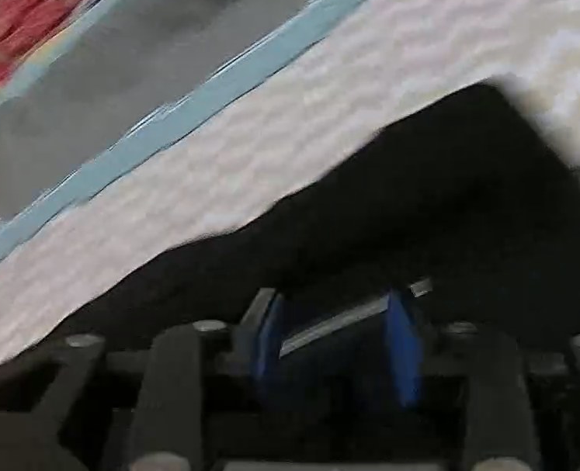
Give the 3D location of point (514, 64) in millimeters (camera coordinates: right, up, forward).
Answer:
(116, 87, 276)

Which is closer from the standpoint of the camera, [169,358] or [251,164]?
[169,358]

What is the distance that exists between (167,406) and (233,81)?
0.487 metres

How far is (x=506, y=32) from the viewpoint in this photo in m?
0.295

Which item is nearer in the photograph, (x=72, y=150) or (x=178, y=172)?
(x=178, y=172)

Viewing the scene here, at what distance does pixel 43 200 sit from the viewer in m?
0.718

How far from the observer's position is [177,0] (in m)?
0.678

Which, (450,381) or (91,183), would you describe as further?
(91,183)

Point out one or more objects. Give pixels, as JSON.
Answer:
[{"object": "pants", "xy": [443, 179]}, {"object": "zipper", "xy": [342, 319]}]

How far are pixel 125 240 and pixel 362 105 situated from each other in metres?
0.242

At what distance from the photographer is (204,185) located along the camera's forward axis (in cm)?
45.1

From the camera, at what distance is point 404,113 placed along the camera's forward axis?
318mm

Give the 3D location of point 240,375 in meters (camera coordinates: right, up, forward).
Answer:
(-0.008, -0.022, 0.090)

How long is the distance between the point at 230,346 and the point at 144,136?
543mm

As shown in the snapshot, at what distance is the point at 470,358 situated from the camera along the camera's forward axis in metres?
0.086

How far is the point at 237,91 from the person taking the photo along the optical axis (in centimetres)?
51.0

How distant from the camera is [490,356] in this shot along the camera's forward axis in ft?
0.278

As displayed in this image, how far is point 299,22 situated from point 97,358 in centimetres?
47.2
